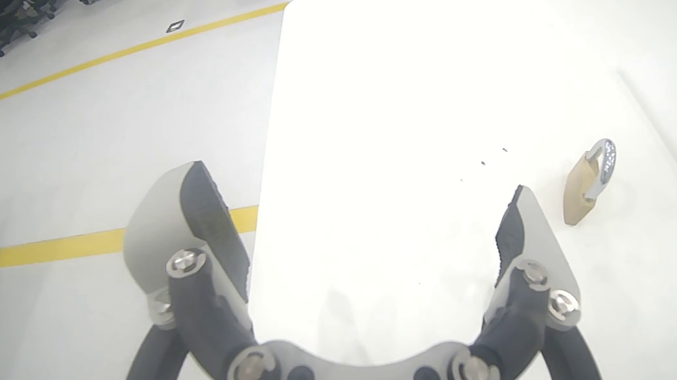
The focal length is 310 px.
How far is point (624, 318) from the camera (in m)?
0.184
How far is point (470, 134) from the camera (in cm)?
27.8
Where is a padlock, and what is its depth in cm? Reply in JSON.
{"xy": [585, 189], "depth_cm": 19.8}
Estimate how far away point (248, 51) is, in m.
1.849
